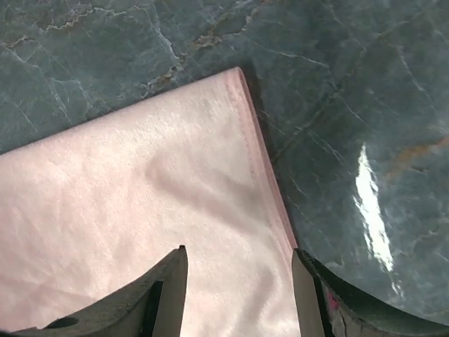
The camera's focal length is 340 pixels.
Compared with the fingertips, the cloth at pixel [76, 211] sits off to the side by 0.098 m left.
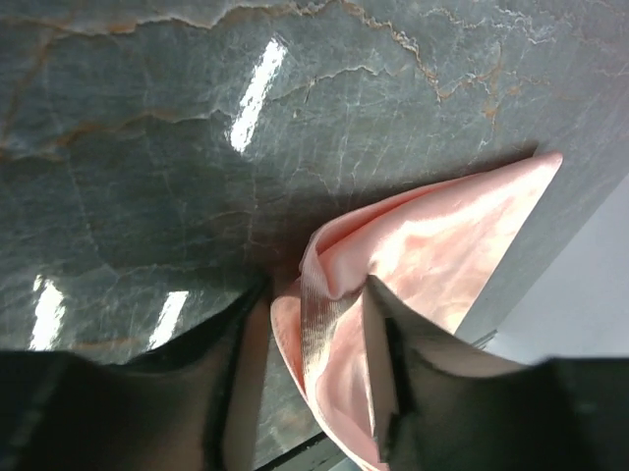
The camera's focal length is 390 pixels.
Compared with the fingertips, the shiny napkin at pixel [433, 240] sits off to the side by 0.061 m right.
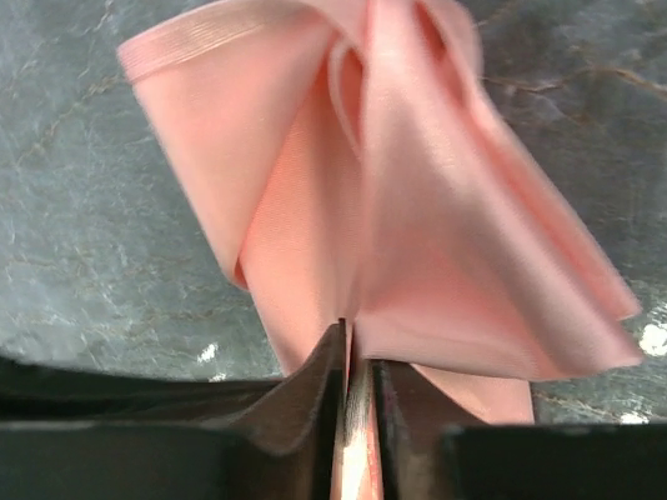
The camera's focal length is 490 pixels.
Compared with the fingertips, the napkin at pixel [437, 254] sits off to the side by 0.020 m right.
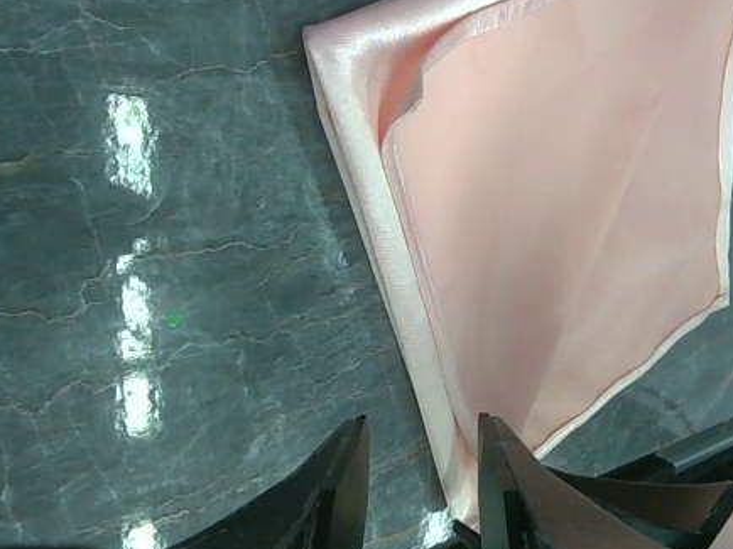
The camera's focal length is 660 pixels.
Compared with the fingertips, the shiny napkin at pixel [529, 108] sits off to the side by 0.042 m right.
